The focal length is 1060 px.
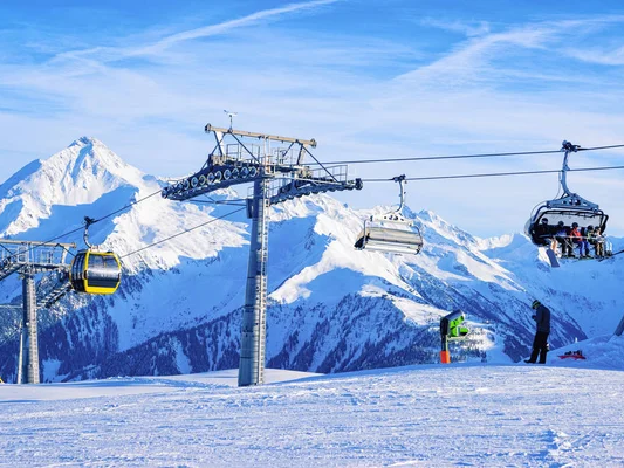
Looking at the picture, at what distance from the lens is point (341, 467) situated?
15.3 m

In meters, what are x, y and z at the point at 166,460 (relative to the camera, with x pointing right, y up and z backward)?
(-2.23, -3.49, -16.33)

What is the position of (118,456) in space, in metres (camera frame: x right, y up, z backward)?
(-3.06, -3.54, -16.83)

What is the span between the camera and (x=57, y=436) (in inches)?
768

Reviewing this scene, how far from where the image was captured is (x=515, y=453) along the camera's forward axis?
1565cm

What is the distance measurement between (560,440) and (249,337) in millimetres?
25337

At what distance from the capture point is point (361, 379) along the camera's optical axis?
1129 inches

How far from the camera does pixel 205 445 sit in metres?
17.7

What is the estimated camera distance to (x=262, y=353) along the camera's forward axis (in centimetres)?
4143

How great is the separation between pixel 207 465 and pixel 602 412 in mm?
7943

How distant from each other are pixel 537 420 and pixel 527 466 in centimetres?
430

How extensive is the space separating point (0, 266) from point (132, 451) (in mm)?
48196

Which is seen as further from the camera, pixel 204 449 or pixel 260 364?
pixel 260 364

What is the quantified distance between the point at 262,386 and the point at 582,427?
12554mm

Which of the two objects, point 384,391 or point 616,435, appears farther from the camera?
point 384,391

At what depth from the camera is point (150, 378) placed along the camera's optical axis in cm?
4131

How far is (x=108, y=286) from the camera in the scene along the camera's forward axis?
4859 cm

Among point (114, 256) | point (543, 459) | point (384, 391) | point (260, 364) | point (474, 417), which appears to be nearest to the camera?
point (543, 459)

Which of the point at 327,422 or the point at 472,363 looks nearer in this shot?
the point at 327,422

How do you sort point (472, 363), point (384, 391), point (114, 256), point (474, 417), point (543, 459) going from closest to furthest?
point (543, 459), point (474, 417), point (384, 391), point (472, 363), point (114, 256)

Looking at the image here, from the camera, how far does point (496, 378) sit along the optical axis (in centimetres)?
2657

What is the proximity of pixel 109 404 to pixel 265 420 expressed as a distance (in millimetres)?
5952

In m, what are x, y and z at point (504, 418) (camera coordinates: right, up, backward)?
(3.51, -3.37, -19.36)
